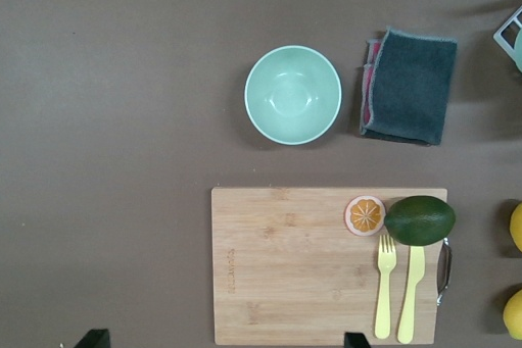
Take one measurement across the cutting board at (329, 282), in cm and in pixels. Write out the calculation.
Actual size ≈ 23.9 cm
Opposite edges: (329, 188), (329, 344)
Apparent size = 344 - 188 = 156 px
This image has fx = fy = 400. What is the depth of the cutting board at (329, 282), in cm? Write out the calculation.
Depth = focal length · actual size / apparent size = 400 · 23.9 / 156 = 61.3 cm
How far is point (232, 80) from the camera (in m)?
0.54
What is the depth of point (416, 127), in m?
0.53
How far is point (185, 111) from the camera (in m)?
0.55
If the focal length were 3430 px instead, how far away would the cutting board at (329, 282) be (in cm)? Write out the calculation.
Depth = focal length · actual size / apparent size = 3430 · 23.9 / 156 = 525.5 cm
